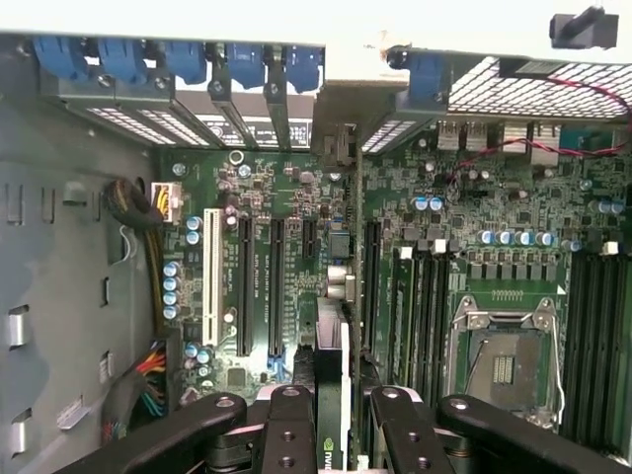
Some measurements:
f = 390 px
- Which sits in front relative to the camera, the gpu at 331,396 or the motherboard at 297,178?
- The gpu.
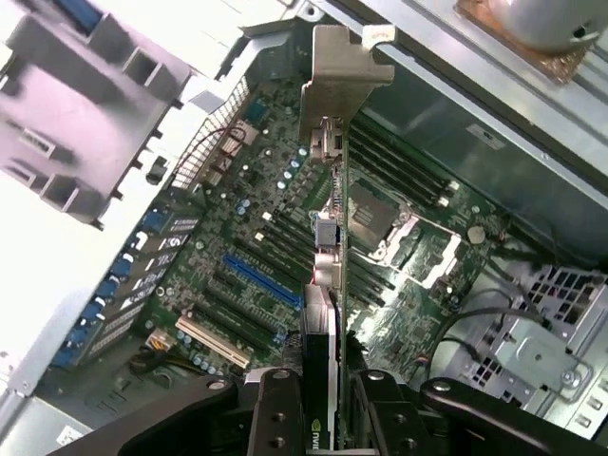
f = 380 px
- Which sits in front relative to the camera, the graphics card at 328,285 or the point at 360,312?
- The graphics card at 328,285.
